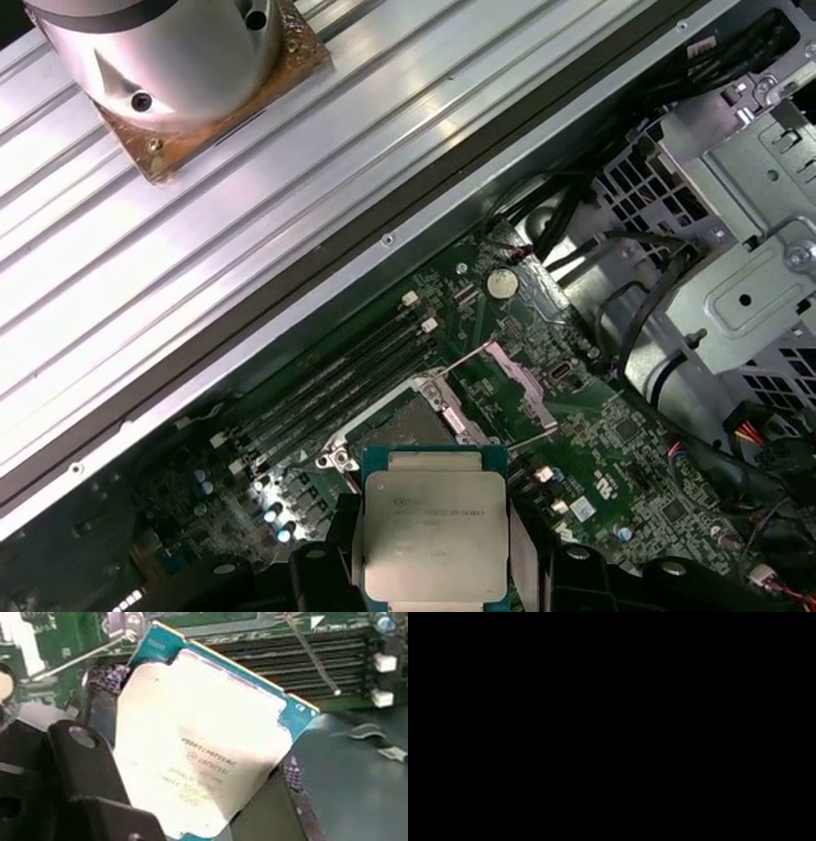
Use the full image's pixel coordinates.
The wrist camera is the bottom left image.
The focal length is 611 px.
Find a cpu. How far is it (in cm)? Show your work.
Location: (201, 748)
Opposite edges: (117, 704), (261, 783)
Size in pixels = sqrt((261 - 117)^2 + (783 - 704)^2) = 164 px
Actual size ≈ 4.1 cm
Distance from the camera = focal length * actual size / size in pixels = 611 * 4.1 / 164 = 15.3 cm
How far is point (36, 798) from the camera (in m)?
0.11
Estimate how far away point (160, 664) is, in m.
0.14
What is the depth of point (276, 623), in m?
0.30
